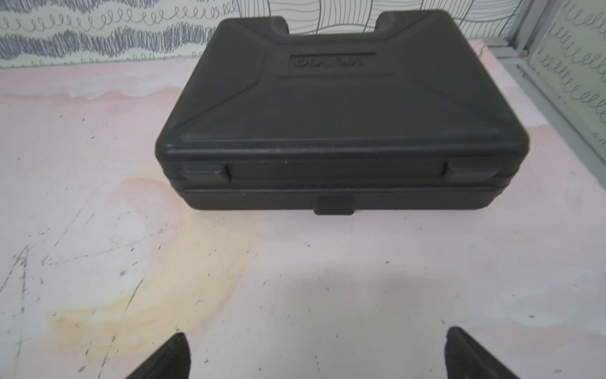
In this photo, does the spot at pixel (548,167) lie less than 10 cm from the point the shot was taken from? no
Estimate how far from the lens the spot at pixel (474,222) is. It's 18.7 cm away.
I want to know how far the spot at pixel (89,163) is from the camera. The depth is 25.7 cm.
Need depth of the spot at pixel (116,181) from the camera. Depth: 24.0 cm.
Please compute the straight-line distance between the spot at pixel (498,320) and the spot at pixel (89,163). Somewhere around 34.7 cm.
